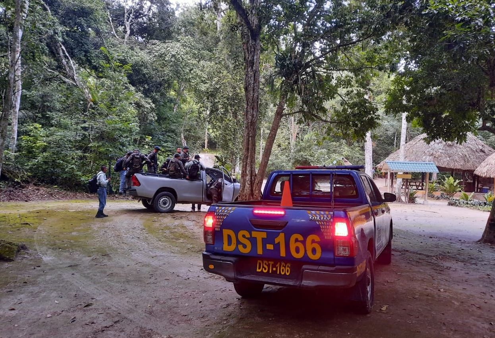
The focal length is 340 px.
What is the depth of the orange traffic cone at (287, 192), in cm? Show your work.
Endpoints: (286, 180), (286, 206)
True size: about 36.3 cm
Size in the image = 206 - 180 = 26 px
Depth = focal length * true size / size in the image = 340 * 36.3 / 26 = 474.7 cm
